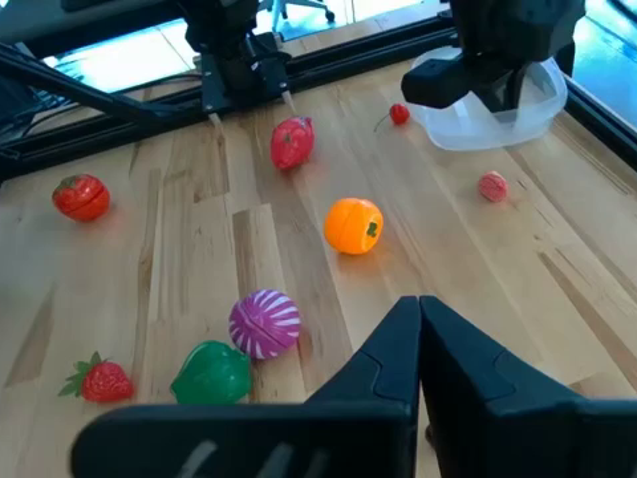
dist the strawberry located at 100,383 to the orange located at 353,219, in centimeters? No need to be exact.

About 24 cm apart.

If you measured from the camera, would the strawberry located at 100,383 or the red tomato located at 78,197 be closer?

Closer: the strawberry

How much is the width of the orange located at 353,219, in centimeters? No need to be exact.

The orange located at 353,219: about 5 cm.

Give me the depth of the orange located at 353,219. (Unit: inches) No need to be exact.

I'd estimate 15 in.

